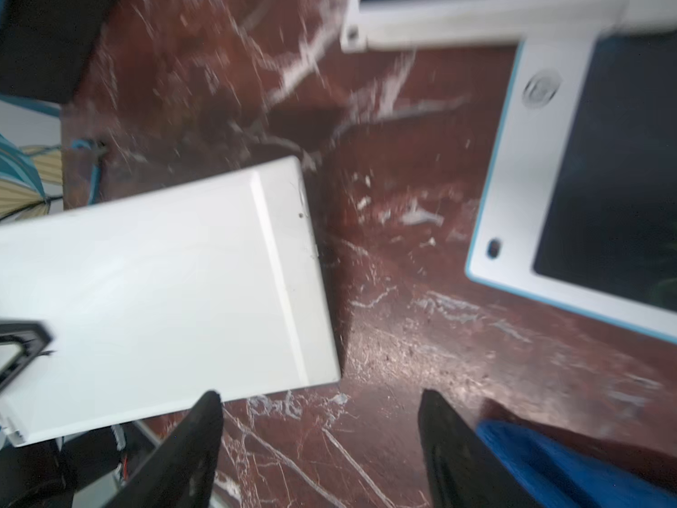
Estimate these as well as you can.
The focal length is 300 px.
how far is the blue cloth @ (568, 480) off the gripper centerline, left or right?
12 cm to the right, roughly.
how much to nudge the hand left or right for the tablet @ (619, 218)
Something like 13 cm to the right.
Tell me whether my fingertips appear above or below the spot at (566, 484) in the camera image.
The fingertips appear above the spot at (566, 484) in the camera image.
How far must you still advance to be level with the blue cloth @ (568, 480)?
That'd be 2 cm.
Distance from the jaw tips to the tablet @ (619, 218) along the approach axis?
About 6 cm along the axis.
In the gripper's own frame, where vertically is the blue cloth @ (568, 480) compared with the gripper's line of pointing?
Nudge it 7 cm down.
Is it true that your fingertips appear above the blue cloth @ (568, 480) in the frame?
Yes.
